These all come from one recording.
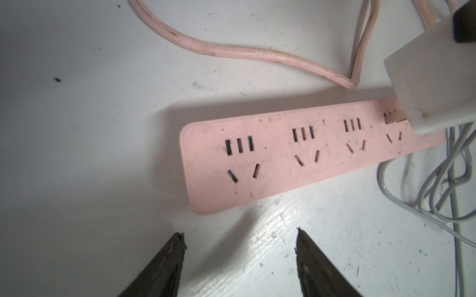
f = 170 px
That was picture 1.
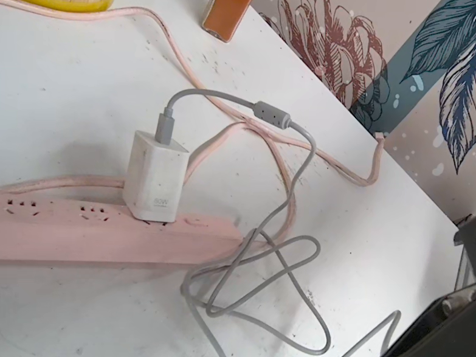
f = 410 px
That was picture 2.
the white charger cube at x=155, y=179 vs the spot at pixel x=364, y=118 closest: white charger cube at x=155, y=179
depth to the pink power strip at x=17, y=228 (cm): 30.5
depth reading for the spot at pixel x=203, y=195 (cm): 44.2
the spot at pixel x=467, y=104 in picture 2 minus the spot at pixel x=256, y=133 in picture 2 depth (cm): 10.4
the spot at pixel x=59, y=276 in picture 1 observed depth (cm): 8.3
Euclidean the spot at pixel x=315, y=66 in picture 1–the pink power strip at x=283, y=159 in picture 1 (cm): 8.4
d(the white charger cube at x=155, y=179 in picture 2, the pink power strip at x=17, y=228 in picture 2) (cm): 8.9
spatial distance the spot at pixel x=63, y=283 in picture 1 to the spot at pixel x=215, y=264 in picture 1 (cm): 7.7
